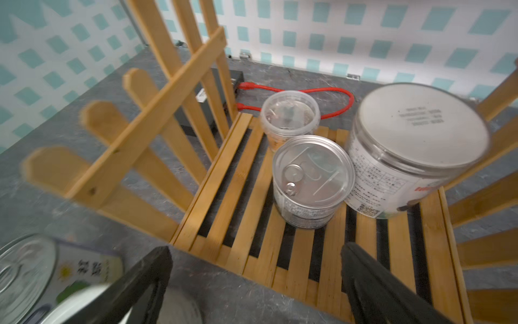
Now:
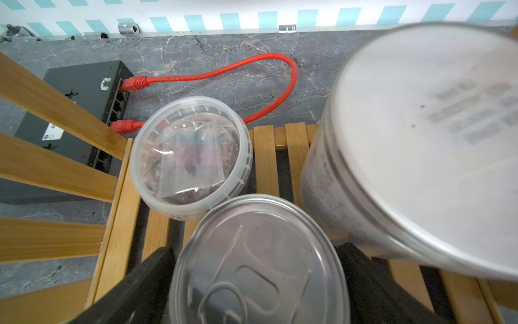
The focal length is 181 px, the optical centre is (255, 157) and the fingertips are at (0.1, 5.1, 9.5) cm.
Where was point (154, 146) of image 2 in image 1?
[270, 108]
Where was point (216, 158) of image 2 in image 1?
[301, 119]
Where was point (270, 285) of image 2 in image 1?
[317, 171]
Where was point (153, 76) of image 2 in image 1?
[258, 84]
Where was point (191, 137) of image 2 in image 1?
[289, 109]
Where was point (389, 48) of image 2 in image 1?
[391, 90]
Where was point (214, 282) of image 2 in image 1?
[290, 164]
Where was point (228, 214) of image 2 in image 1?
[301, 141]
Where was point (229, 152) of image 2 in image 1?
[307, 120]
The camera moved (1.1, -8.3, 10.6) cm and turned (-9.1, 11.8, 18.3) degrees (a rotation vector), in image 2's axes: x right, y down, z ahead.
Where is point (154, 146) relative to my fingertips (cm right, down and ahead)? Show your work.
Same point in image 1: (270, 108)
Lens distortion: small, but non-square pixels can throw off triangulation
Estimated depth ≈ 11.4 cm
Right of the camera = (x − centre x) × depth ÷ focal length = (154 − 255) × 11.4 ÷ 181 = -6.4 cm
Down from the camera = (y − centre y) × depth ÷ focal length = (146 − 157) × 11.4 ÷ 181 = -0.7 cm
From the fingertips = (right, down, depth) − fingertips = (-6.4, -0.7, 11.4) − (0.1, 5.1, 9.5) = (-6.5, -5.8, 1.9) cm
Between the fingers? no
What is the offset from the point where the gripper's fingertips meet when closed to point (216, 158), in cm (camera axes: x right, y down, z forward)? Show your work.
Same point in image 1: (301, 119)
Lens distortion: small, but non-square pixels can throw off triangulation
Estimated depth ≈ 10.7 cm
Right of the camera = (x − centre x) × depth ÷ focal length = (216 − 255) × 10.7 ÷ 181 = -2.3 cm
Down from the camera = (y − centre y) × depth ÷ focal length = (158 − 157) × 10.7 ÷ 181 = 0.1 cm
From the fingertips = (right, down, depth) − fingertips = (-2.3, 0.1, 10.7) − (0.1, 5.1, 9.5) = (-2.4, -5.0, 1.2) cm
Between the fingers? no
